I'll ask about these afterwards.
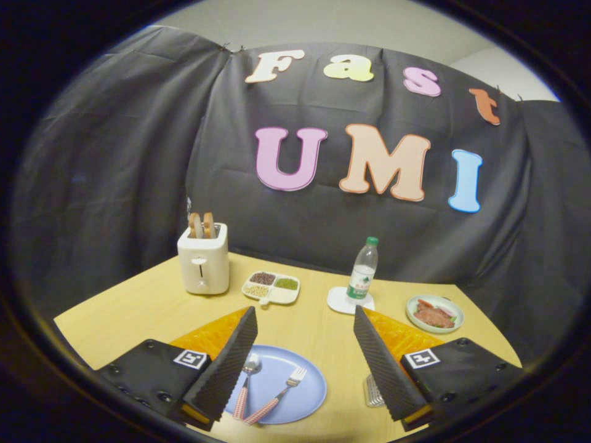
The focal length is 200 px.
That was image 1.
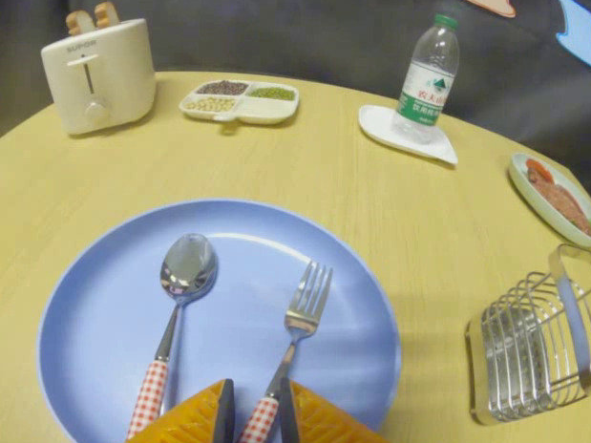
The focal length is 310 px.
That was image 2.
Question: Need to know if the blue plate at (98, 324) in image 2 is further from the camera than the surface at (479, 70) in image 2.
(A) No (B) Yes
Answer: (A) No

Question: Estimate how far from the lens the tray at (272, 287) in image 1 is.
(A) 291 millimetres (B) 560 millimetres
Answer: (B) 560 millimetres

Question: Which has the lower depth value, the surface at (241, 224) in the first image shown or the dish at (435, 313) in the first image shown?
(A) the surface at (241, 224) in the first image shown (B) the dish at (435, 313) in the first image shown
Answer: (B) the dish at (435, 313) in the first image shown

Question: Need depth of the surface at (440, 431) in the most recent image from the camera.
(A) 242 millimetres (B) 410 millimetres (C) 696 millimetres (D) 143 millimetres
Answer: (D) 143 millimetres

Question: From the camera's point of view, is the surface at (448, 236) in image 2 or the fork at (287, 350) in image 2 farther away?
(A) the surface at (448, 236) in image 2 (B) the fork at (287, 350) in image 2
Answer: (A) the surface at (448, 236) in image 2

